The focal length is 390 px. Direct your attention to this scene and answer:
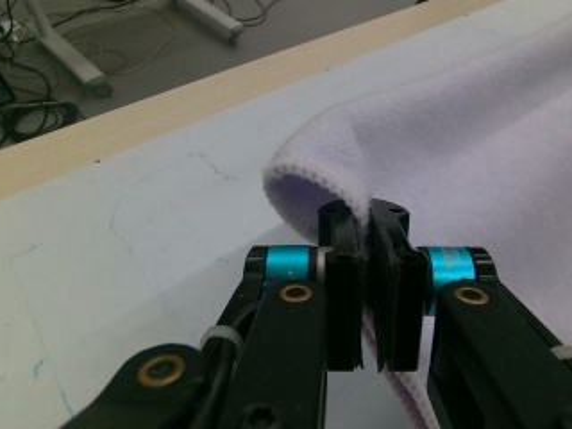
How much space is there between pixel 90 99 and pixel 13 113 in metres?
0.220

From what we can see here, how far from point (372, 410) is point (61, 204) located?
209mm

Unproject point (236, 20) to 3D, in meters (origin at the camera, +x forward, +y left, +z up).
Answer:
(1.694, 0.207, 0.837)

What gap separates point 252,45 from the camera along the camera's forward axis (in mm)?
1578

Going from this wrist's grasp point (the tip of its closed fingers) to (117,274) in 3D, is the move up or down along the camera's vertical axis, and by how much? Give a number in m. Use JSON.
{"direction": "down", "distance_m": 0.024}

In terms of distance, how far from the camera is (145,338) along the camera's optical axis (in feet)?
0.625

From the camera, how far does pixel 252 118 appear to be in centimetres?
29.6

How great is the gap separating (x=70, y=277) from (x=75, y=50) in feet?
4.905

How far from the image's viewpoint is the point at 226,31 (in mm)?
1577

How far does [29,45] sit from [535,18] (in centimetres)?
174.0

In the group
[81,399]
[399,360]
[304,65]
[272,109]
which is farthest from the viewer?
[304,65]

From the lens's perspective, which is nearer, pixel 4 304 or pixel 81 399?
pixel 81 399

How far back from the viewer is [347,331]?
0.081 metres

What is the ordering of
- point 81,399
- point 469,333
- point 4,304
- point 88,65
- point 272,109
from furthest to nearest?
point 88,65
point 272,109
point 4,304
point 81,399
point 469,333

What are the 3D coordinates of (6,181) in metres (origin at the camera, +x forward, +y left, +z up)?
(0.264, 0.178, 0.021)

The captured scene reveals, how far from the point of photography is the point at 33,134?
1.230m

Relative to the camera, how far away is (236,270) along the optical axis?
0.698 feet

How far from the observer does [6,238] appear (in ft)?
0.751

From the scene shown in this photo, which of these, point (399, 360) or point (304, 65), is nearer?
point (399, 360)

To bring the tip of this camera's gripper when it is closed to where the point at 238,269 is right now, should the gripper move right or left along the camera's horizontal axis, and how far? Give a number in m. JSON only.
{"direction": "left", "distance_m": 0.045}

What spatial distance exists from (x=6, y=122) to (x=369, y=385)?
144.6cm

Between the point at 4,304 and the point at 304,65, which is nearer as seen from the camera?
the point at 4,304

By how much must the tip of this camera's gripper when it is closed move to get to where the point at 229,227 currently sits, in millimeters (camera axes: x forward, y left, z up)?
(119, 52, 0)

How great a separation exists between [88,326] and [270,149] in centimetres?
15.3

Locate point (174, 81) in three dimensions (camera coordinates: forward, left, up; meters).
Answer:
(1.422, 0.393, 0.475)

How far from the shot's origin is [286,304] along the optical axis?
0.229ft

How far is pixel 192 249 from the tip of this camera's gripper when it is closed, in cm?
13.2
